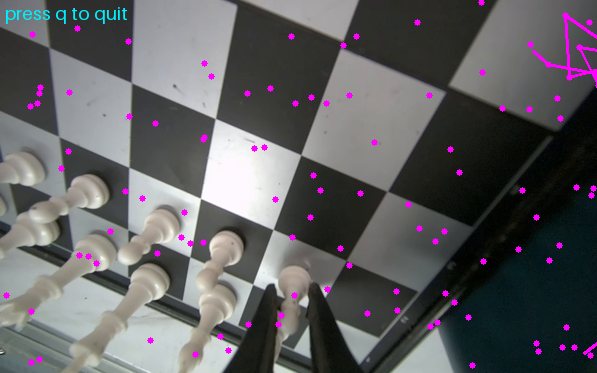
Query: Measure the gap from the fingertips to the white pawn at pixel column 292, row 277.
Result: About 0.007 metres.
